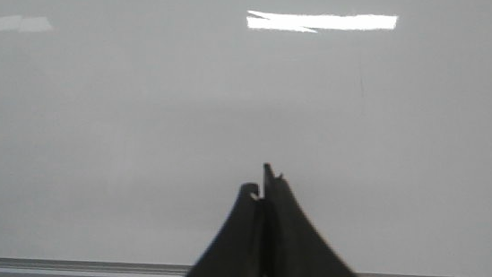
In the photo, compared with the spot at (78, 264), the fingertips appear higher.
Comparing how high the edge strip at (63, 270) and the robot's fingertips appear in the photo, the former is lower.
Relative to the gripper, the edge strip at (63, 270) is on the left.
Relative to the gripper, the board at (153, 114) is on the left.
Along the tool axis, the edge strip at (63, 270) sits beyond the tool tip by 20 cm.
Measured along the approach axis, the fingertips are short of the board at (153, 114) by 23 cm.
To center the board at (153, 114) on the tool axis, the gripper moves 9 cm to the left and 7 cm down.
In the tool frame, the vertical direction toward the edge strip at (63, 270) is down.
